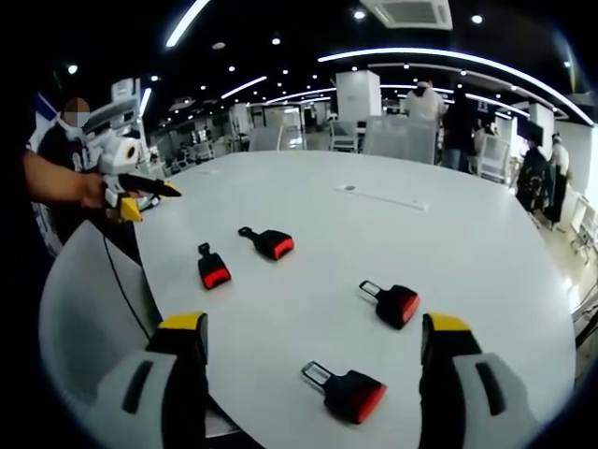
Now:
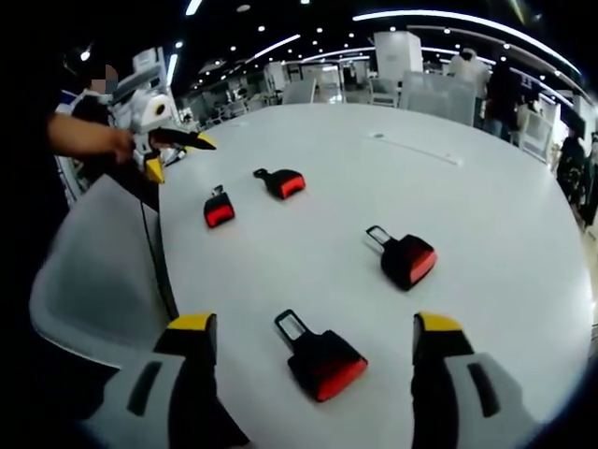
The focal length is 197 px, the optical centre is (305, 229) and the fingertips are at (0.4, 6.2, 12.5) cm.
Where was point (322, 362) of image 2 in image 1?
[354, 394]
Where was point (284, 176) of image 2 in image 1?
[274, 238]
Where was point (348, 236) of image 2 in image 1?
[341, 291]
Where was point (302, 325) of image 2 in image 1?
[326, 372]
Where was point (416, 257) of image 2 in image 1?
[404, 303]
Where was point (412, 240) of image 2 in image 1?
[399, 290]
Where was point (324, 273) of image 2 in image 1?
[331, 326]
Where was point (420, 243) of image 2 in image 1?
[406, 291]
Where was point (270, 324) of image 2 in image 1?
[297, 376]
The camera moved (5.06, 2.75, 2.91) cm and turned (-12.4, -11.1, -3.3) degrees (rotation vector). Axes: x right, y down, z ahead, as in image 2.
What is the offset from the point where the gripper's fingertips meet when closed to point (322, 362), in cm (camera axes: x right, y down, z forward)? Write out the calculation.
Same point in image 1: (354, 394)
Lens distortion: too large to triangulate
Estimated depth ~ 11.8 cm
Right of the camera ~ 1.2 cm
Down from the camera ~ 9.6 cm
From the fingertips = (right, down, depth) - fingertips = (1.2, 9.6, 11.8) - (0.4, 6.2, 12.5) = (0.8, 3.4, -0.7) cm
Would the fingertips close on that exact spot? no
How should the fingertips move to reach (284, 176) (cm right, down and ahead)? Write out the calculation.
Same point in image 1: (274, 238)
Lens distortion: small
With the camera's turn undone = (274, 238) rotated by (12.4, 11.1, 3.3) degrees = (313, 194)
Disparity in x = 313 - 284 = 29 px
Pixels from centre = 313 - 305 = 8 px
Depth = (focal length * move right - pixels from centre * move ahead) / disparity = (197 * 5.06 - 8 * 2.91) / 29 = (996.82 - 23.28) / 29 = 973.54 / 29 = 33.6 cm
Right of the camera ~ -3.8 cm
Down from the camera ~ -9.3 cm
From the fingertips = (right, down, depth) - fingertips = (-3.8, -9.3, 33.6) - (0.4, 6.2, 12.5) = (-4.2, -15.5, 21.1) cm
Would the fingertips close on that exact spot? no
